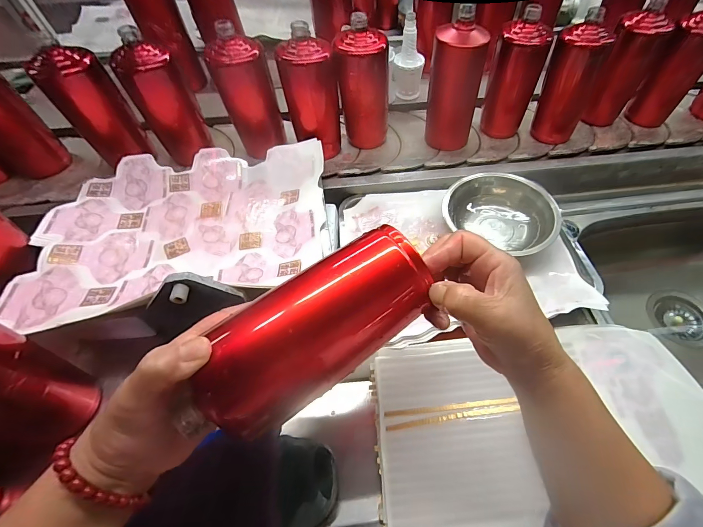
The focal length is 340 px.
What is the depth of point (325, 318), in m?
0.21
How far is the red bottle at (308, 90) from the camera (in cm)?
55.6
